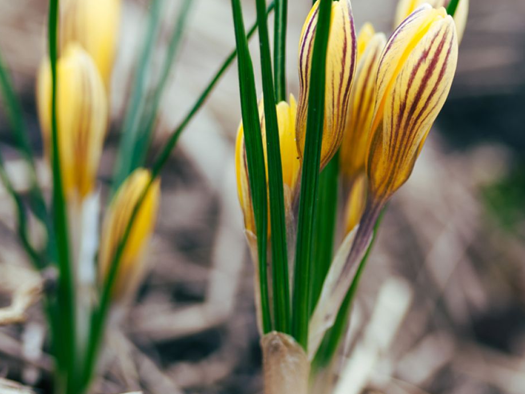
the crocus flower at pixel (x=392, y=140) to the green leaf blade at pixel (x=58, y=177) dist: 6.5 cm
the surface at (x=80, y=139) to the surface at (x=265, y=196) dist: 5.1 cm
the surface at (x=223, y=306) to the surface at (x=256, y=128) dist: 10.7 cm
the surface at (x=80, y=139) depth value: 17.8 cm
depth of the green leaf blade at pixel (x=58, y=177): 17.0 cm
